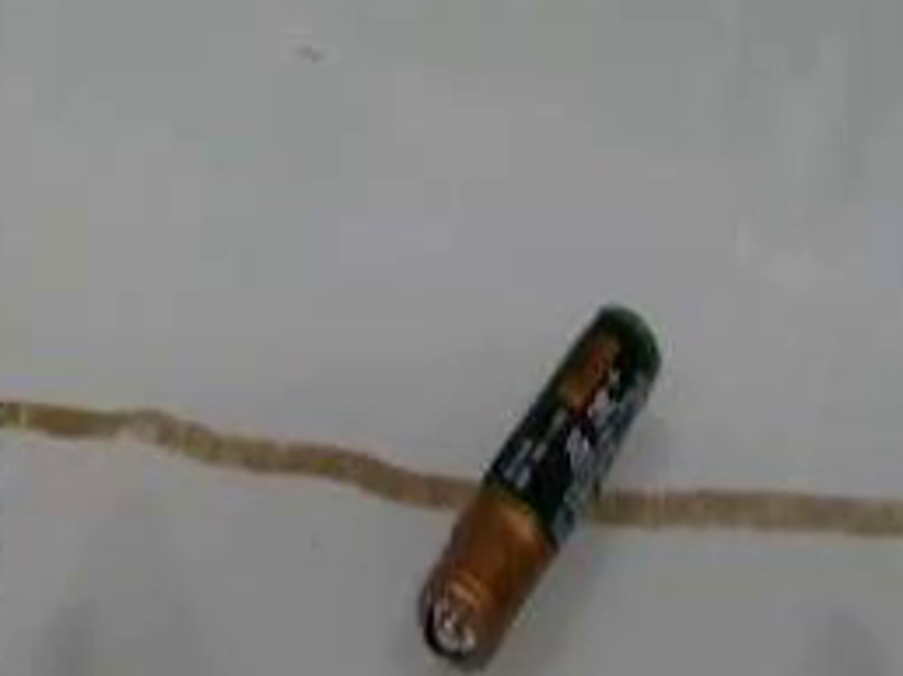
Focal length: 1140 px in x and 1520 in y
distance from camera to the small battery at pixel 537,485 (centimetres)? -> ~13.0 cm
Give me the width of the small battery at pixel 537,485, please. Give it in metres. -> ~0.011 m
